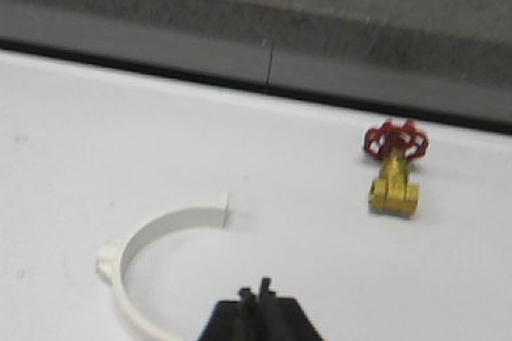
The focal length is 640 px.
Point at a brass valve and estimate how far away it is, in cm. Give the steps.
Location: (396, 196)
Edges: (377, 179), (416, 185)
Span in the image = √((416 - 377)² + (185 - 179)²) = 39 px
True span ≈ 3.0 cm
Distance = focal length × true span / span in the image = 640 × 3.0 / 39 = 49.2 cm
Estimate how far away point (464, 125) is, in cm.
59.8
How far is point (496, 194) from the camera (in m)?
0.528
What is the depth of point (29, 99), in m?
0.560
